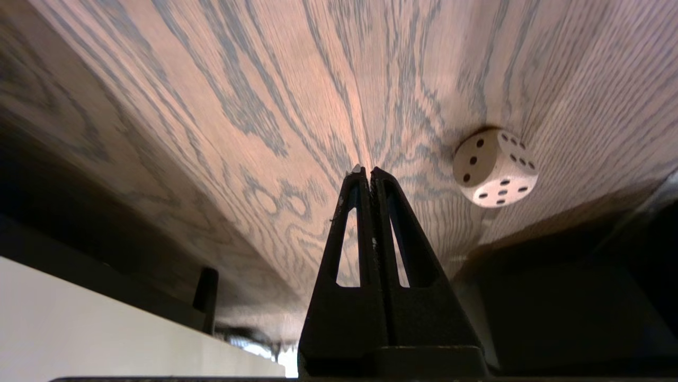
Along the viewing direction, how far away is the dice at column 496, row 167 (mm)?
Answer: 259 millimeters
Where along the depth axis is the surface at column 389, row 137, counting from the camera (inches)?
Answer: 11.3 inches
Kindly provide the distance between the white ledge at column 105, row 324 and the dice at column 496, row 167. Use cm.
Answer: 31.3 centimeters
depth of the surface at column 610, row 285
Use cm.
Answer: 38.9 centimeters
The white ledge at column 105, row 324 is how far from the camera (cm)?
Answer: 25.4 centimeters
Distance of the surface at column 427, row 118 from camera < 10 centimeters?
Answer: No
